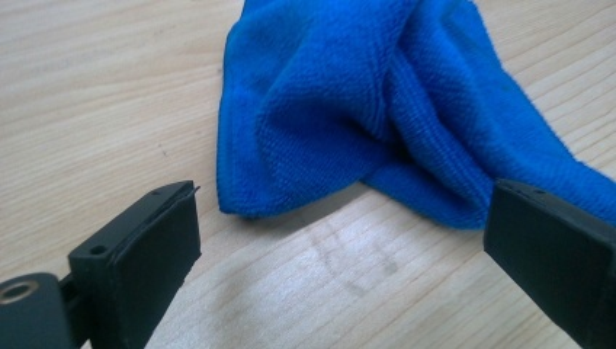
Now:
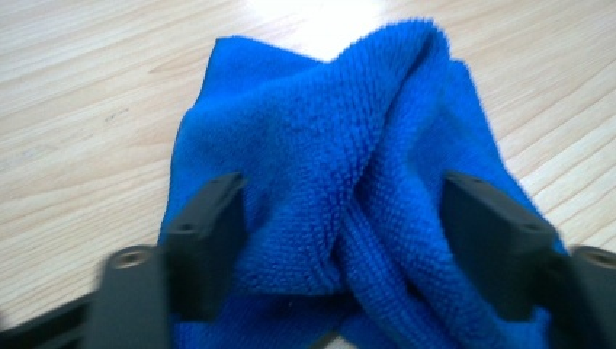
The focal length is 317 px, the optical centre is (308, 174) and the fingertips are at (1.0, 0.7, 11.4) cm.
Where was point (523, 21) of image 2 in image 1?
out of view
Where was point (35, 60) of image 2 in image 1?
out of view
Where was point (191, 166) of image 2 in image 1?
[244, 57]
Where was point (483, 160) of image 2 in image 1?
[488, 67]
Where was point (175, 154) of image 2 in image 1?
[228, 52]
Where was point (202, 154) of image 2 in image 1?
[256, 44]
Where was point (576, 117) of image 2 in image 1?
[565, 50]
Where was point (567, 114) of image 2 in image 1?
[558, 48]
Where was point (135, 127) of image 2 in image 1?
[183, 40]
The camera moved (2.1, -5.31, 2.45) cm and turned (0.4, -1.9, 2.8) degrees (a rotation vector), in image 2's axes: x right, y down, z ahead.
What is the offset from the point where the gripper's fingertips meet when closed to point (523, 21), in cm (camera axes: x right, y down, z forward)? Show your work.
In image 1: out of view, so can't triangulate
Depth by eye ≈ 20.9 cm
Right of the camera ≈ 14.4 cm
Down from the camera ≈ -10.3 cm
From the fingertips = (right, down, depth) − fingertips = (14.4, -10.3, 20.9) − (1.0, 0.7, 11.4) = (13.4, -11.0, 9.5) cm
Would closing now pinch that exact spot? no
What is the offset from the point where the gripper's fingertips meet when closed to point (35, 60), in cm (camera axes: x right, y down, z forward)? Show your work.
In image 1: out of view, so can't triangulate
Depth by eye ≈ 21.5 cm
Right of the camera ≈ -18.7 cm
Down from the camera ≈ -7.8 cm
From the fingertips = (right, down, depth) − fingertips = (-18.7, -7.8, 21.5) − (1.0, 0.7, 11.4) = (-19.7, -8.5, 10.1) cm
Would closing now pinch that exact spot? no
